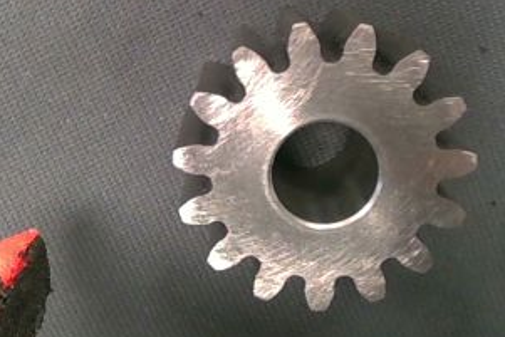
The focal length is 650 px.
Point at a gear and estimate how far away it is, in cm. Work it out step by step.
Position in the image: (322, 223)
Opposite edges: (298, 24), (344, 275)
Apparent size = sqrt((344 - 298)^2 + (275 - 24)^2) = 255 px
Actual size ≈ 3.7 cm
Distance from the camera = focal length * actual size / apparent size = 650 * 3.7 / 255 = 9.4 cm
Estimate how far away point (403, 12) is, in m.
0.11
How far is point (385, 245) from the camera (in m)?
0.09
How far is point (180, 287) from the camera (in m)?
0.12
